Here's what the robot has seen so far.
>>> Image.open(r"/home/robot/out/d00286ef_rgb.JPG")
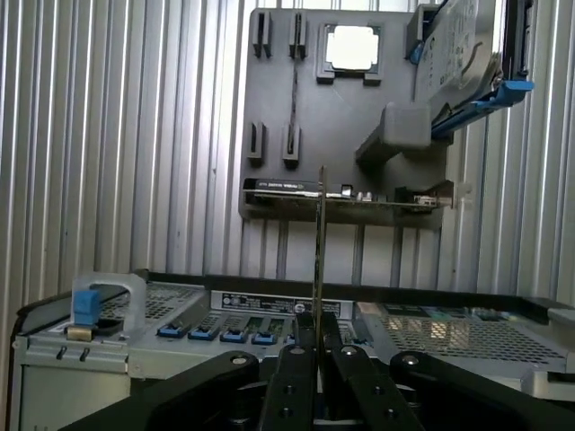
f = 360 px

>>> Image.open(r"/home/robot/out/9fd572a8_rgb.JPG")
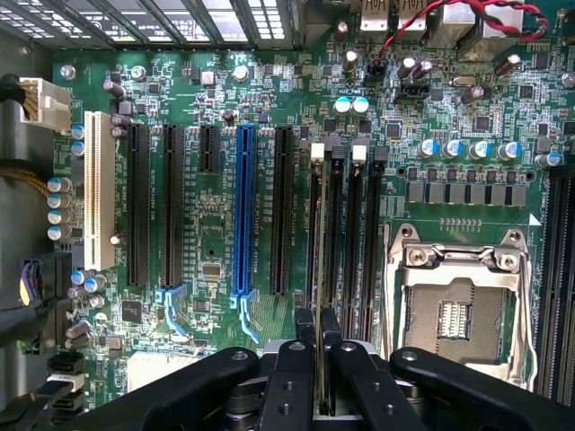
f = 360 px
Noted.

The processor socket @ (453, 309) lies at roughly 7 in from the camera.
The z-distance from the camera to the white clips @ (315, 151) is 7 in.
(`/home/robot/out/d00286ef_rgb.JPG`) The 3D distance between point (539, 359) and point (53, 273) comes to 17 in.
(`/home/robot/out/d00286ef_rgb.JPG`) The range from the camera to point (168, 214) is 15 in.
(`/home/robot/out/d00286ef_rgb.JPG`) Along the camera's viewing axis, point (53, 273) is 15 in out.
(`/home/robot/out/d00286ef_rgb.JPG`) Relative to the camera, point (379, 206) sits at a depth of 12 in.
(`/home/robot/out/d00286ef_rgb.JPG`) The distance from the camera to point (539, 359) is 9 in.
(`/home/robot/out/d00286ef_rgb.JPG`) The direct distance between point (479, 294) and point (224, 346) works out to 10 in.
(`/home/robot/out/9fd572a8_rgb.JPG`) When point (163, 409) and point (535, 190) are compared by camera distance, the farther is point (535, 190).
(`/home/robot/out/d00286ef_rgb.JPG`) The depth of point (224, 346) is 9 in.
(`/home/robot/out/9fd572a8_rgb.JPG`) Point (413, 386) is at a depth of 4 in.
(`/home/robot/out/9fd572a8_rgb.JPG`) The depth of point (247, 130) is 7 in.
